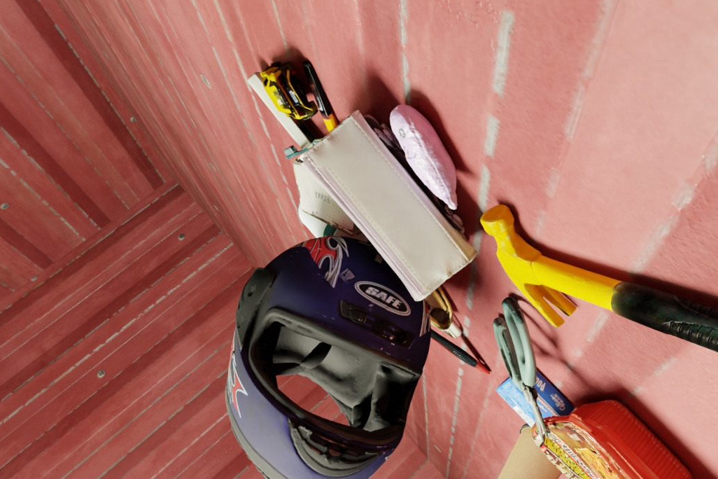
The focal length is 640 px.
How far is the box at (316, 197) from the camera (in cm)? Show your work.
Edge pixels: (293, 161), (355, 234)
Actual span ≈ 13.2 cm
Apparent span = √((355 - 293)² + (234 - 161)²) = 96 px
Depth = focal length × actual span / apparent span = 640 × 13.2 / 96 = 88.0 cm
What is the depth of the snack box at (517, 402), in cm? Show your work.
Edge pixels: (496, 389), (574, 408)
Actual span ≈ 11.4 cm
Apparent span = √((574 - 496)² + (408 - 389)²) = 80 px
Depth = focal length × actual span / apparent span = 640 × 11.4 / 80 = 91.2 cm
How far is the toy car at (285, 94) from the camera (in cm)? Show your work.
Edge pixels: (272, 63), (307, 120)
Actual span ≈ 8.6 cm
Apparent span = √((307 - 272)² + (120 - 63)²) = 67 px
Depth = focal length × actual span / apparent span = 640 × 8.6 / 67 = 82.1 cm
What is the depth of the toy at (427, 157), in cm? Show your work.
Edge pixels: (398, 104), (457, 208)
Actual span ≈ 11.8 cm
Apparent span = √((457 - 398)² + (208 - 104)²) = 120 px
Depth = focal length × actual span / apparent span = 640 × 11.8 / 120 = 62.9 cm
